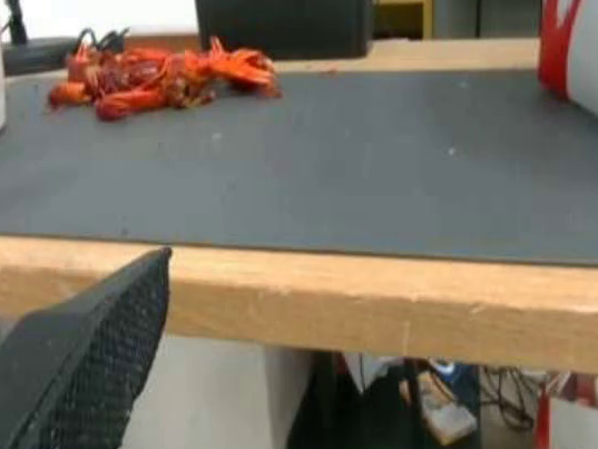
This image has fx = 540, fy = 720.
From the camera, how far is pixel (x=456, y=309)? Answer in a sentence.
The distance between the lens and pixel (x=456, y=309) is 20.7 centimeters.
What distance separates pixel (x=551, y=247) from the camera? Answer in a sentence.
Along the camera's viewing axis, pixel (x=551, y=247) is 23.0 centimeters out.
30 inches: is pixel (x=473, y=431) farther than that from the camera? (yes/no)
Yes.
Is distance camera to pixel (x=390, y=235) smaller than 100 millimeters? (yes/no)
No.
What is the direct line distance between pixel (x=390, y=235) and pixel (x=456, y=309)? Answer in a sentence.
Measured point to point, pixel (x=390, y=235) and pixel (x=456, y=309) are 5.5 centimeters apart.
